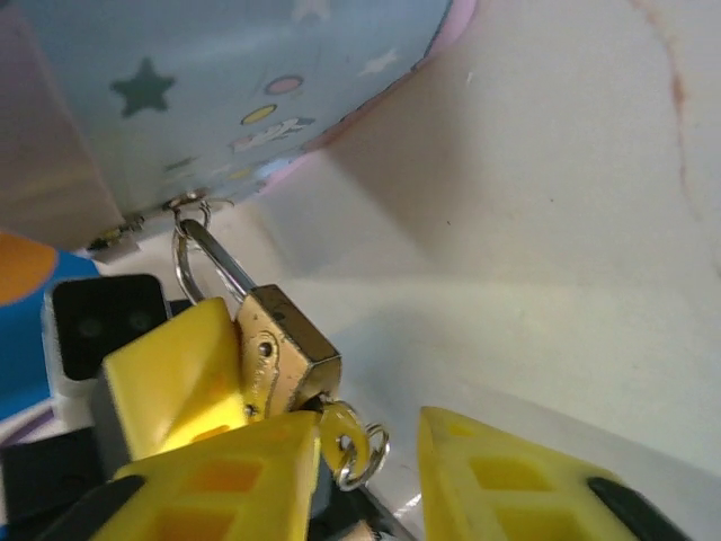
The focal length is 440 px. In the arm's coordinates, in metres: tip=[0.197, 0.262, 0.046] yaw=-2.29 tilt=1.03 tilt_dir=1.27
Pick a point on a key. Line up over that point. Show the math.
Key: at (336, 432)
Where the gripper would land: (364, 428)
Error right in the image ≈ 0.000 m
Error up in the image ≈ 0.005 m
Image right, in the arm's axes = (cos(yaw), sin(yaw)) = (cos(-2.29), sin(-2.29)) = (-0.659, -0.752)
Image up, in the arm's axes = (-sin(yaw), cos(yaw)) = (0.752, -0.659)
Move = error right × image right + error up × image up = 0.000 × (-0.659, -0.752) + 0.005 × (0.752, -0.659) = (0.004, -0.003) m
Goal = tip + move = (0.197, 0.262) + (0.004, -0.003) = (0.201, 0.259) m
Length of the move = √(0.004² + (-0.003)²) = 0.005 m
Lined up before the move (within 0.02 m)? 0.005 < 0.02, so yes
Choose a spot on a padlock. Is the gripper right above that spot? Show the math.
Padlock: at (285, 352)
Where the gripper would land: (364, 428)
Error right in the image ≈ -0.016 m
Error up in the image ≈ 0.017 m
Image right, in the arm's axes = (cos(yaw), sin(yaw)) = (cos(-2.29), sin(-2.29)) = (-0.659, -0.752)
Image up, in the arm's axes = (-sin(yaw), cos(yaw)) = (0.752, -0.659)
Move = error right × image right + error up × image up = -0.016 × (-0.659, -0.752) + 0.017 × (0.752, -0.659) = (0.023, 0.001) m
Goal = tip + move = (0.197, 0.262) + (0.023, 0.001) = (0.220, 0.263) m
Length of the move = √(0.023² + 0.001²) = 0.023 m
Lined up (within 0.02 m)? 0.023 ≥ 0.02, so no
